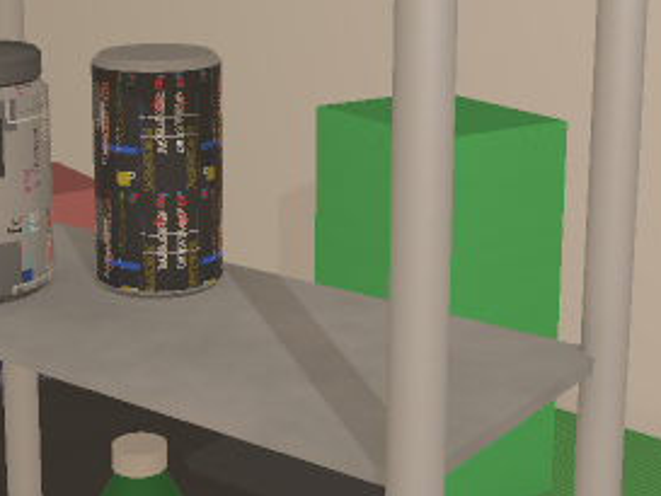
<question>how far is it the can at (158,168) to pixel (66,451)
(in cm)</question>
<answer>47.1</answer>
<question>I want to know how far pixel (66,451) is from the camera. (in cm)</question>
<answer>109.5</answer>
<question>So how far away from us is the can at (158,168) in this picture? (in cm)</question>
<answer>68.5</answer>
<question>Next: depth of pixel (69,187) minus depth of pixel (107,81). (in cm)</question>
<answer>185.8</answer>
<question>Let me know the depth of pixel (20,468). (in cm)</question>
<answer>90.1</answer>
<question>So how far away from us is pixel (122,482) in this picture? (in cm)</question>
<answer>77.4</answer>
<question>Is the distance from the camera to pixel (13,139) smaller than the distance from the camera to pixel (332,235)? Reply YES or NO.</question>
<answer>YES.</answer>
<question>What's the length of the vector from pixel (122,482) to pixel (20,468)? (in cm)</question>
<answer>15.3</answer>
